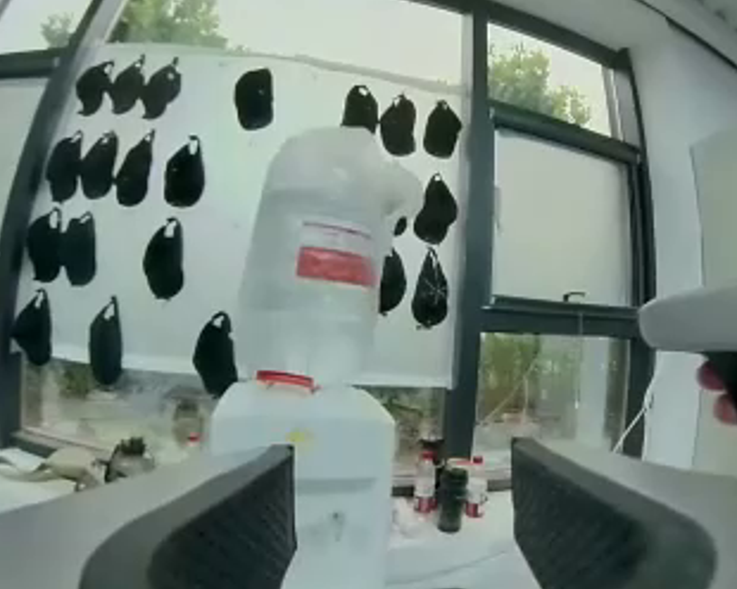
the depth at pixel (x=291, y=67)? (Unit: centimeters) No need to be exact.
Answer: 124 cm.
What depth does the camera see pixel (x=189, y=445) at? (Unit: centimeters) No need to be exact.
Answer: 101 cm.
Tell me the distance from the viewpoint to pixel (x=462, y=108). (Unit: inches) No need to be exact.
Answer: 51 in.
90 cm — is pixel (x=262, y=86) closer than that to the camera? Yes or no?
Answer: No.
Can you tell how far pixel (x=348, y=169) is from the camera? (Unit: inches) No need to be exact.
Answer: 25 in.
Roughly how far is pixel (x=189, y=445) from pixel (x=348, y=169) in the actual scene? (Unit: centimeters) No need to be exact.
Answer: 94 cm.
